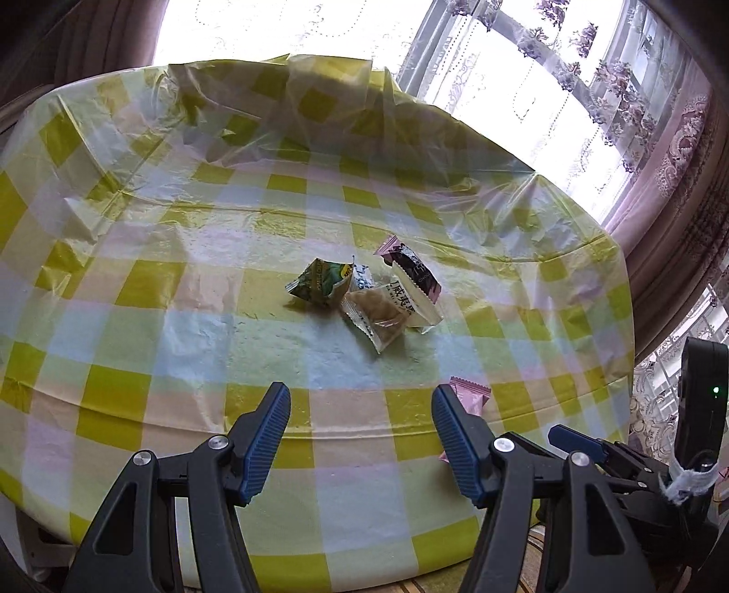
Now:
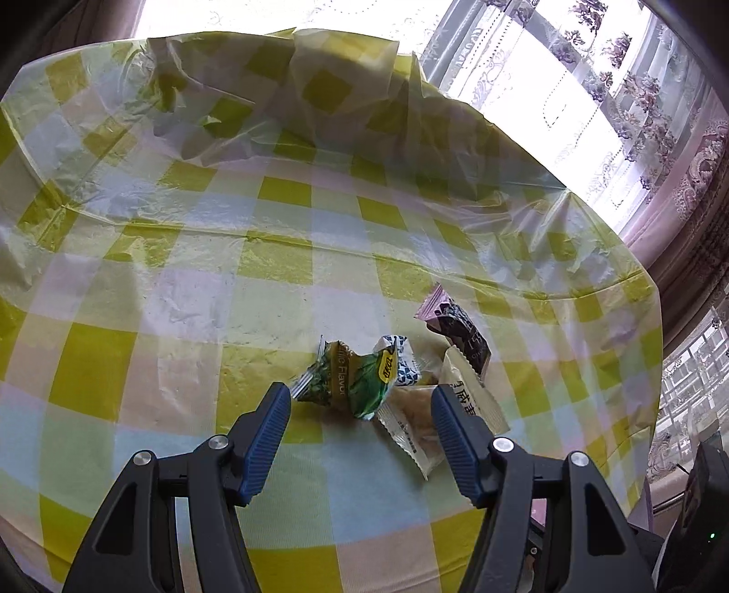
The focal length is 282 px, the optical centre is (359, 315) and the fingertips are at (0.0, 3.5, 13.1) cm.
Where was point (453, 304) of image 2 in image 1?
[404, 248]
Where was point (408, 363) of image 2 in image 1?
[366, 278]
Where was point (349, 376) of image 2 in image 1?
[322, 276]
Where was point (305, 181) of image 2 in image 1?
[303, 176]
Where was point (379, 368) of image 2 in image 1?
[341, 271]
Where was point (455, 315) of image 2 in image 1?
[404, 252]
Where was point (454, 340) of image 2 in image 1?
[405, 269]
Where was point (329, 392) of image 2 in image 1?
[310, 287]
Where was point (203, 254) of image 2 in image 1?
[229, 221]
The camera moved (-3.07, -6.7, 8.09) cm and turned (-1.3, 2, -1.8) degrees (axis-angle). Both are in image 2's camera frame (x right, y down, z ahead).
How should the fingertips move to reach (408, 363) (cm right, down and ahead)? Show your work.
Match in image 1: (366, 278)
Lens distortion: small
Corrected for the turn = (366, 278) rotated by (1.3, -2, 1.8) degrees = (357, 272)
Shift in y = 272 - 363 = -91 px
Pixels from centre = 272 - 315 = -43 px
Depth = (focal length × move down - pixels from centre × move ahead) / shift = (282 × (-6.7) - (-43) × 8.09) / (-91) = (-1889.4 - (-347.87)) / (-91) = -1541.53 / (-91) = 16.9 cm
Right of the camera = (x - centre x) × depth / focal length = (408 - 359) × 16.9 / 282 = 2.9 cm
Down from the camera = (y - centre y) × depth / focal length = (363 - 315) × 16.9 / 282 = 2.9 cm
From the fingertips = (right, down, depth) - fingertips = (2.9, 2.9, 16.9) - (0.0, 3.5, 13.1) = (2.9, -0.6, 3.8) cm
Would the fingertips close on that exact spot? no
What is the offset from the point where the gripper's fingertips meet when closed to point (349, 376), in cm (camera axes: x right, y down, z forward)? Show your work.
Match in image 1: (322, 276)
Lens distortion: small
Corrected for the turn = (322, 276) rotated by (1.3, -2, 1.8) degrees = (313, 268)
Shift in y = 268 - 376 = -108 px
Pixels from centre = 268 - 315 = -47 px
Depth = (focal length × move down - pixels from centre × move ahead) / shift = (282 × (-6.7) - (-47) × 8.09) / (-108) = (-1889.4 - (-380.23)) / (-108) = -1509.17 / (-108) = 14.0 cm
Right of the camera = (x - centre x) × depth / focal length = (349 - 359) × 14.0 / 282 = -0.5 cm
Down from the camera = (y - centre y) × depth / focal length = (376 - 315) × 14.0 / 282 = 3.0 cm
From the fingertips = (right, down, depth) - fingertips = (-0.5, 3.0, 14.0) - (0.0, 3.5, 13.1) = (-0.5, -0.5, 0.9) cm
Would the fingertips close on that exact spot? maybe
